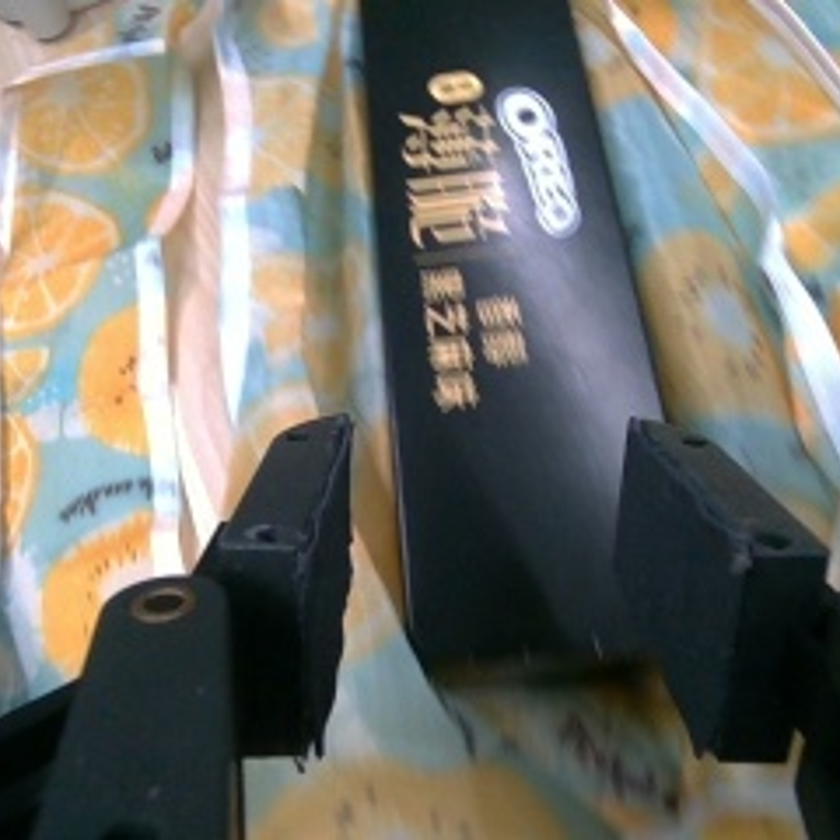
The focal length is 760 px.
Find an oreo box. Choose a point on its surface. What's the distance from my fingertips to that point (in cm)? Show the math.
Where the fingertips would meet: at (472, 464), depth: about 11.2 cm
Oreo box: at (512, 334), depth: about 15.9 cm
Forward = object depth - fingertip depth = 15.9 - 11.2 = 4.7 cm
Right of the fingertips: about 1.2 cm
Down from the fingertips: about -2.4 cm
Straight-line distance = sqrt(forward^2 + right^2 + down^2) = sqrt(4.7^2 + 1.2^2 + (-2.4)^2) = 5.4 cm
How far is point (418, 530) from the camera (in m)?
0.147
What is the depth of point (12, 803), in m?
0.060
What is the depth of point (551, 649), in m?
0.139
